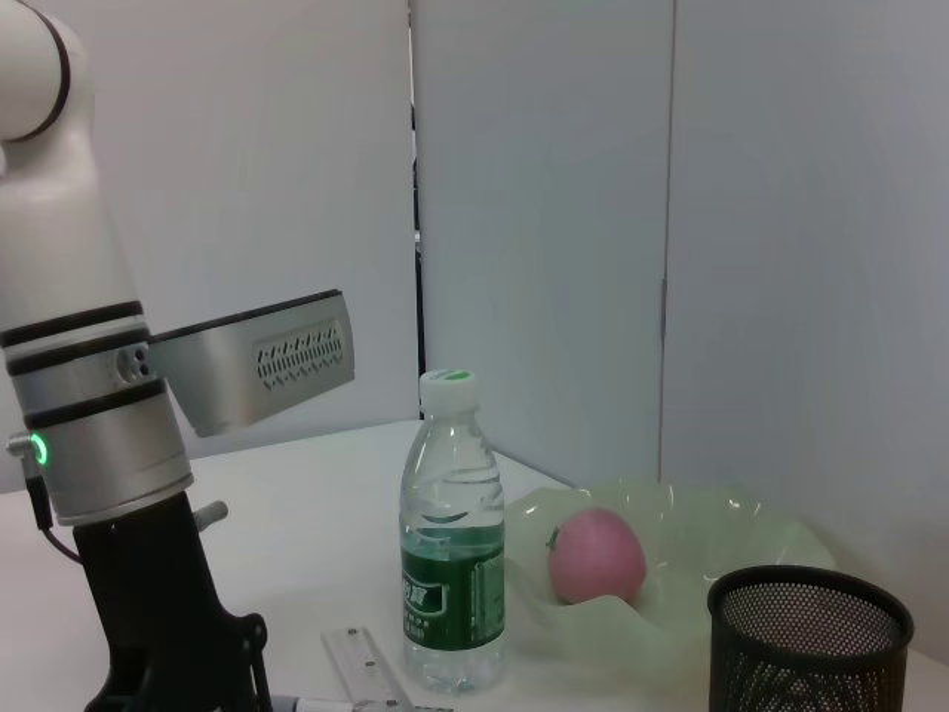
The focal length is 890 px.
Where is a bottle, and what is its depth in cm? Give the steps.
Pixel: (452, 496)
Opposite edges: (401, 531), (503, 531)
Span in pixels = 503 - 401 = 102 px
Physical span ~ 5.7 cm
Distance = focal length * physical span / span in pixels = 890 * 5.7 / 102 = 49.7 cm
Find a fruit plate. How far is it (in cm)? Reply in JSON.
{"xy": [700, 533], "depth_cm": 65.1}
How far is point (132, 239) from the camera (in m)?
0.878
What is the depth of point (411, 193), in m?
0.997
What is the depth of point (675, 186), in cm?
66.3
